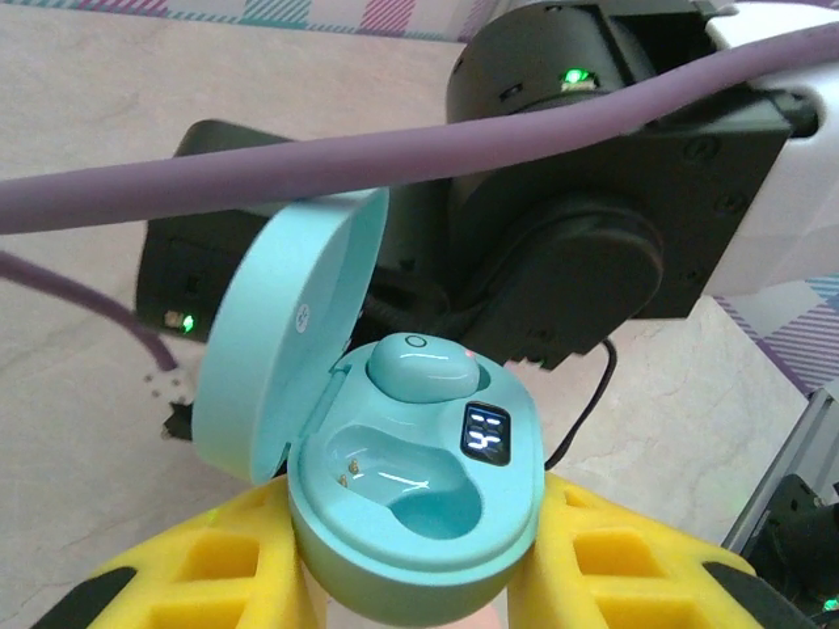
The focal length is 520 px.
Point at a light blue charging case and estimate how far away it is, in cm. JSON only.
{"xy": [414, 511], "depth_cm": 7.7}
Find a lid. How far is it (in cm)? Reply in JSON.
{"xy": [283, 324], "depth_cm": 6.0}
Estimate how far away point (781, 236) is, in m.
0.120
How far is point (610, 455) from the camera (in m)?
0.437
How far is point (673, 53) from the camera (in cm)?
12.9
